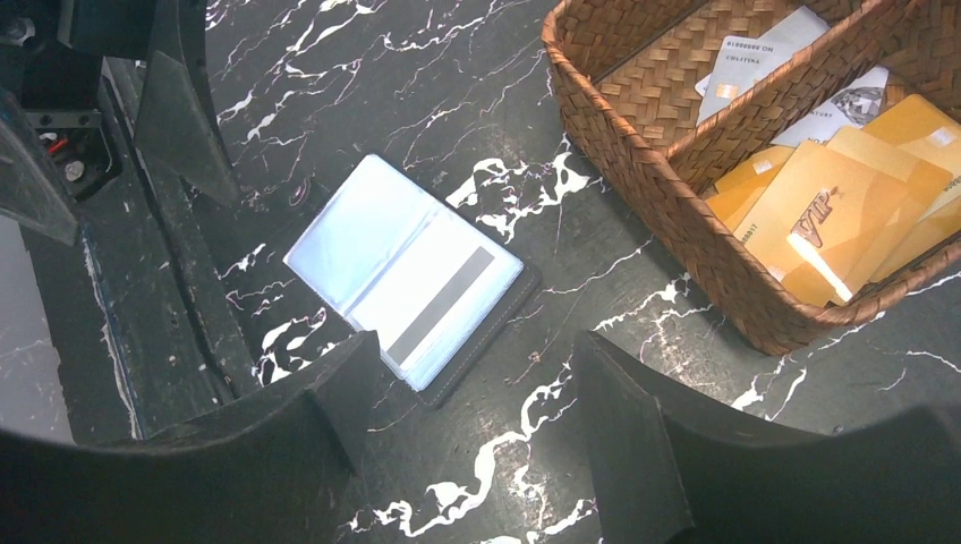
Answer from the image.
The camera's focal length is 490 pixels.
Input: What is the separation between the fingertips and the wicker basket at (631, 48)?
Output: It measures 0.239 m.
